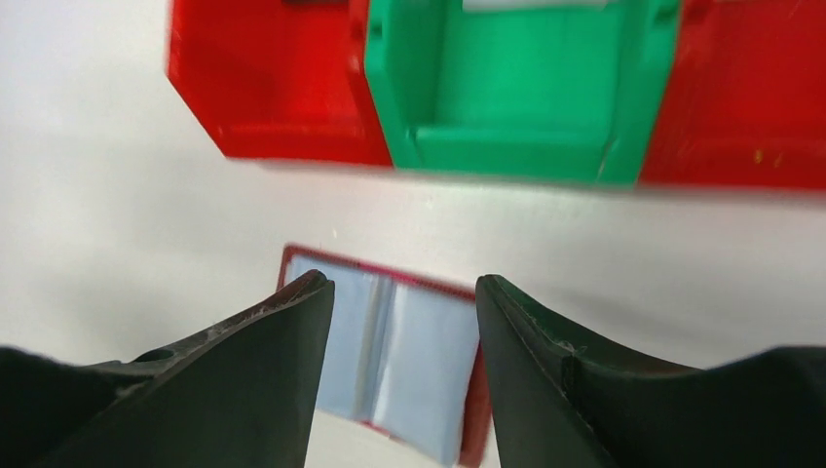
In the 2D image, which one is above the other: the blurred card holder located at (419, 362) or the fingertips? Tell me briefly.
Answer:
In the 2D image, the fingertips are above the blurred card holder located at (419, 362).
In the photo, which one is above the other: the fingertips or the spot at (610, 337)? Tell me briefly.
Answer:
The fingertips appear above the spot at (610, 337) in the photo.
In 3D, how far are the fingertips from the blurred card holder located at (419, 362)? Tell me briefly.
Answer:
My estimate: 0.122 meters.
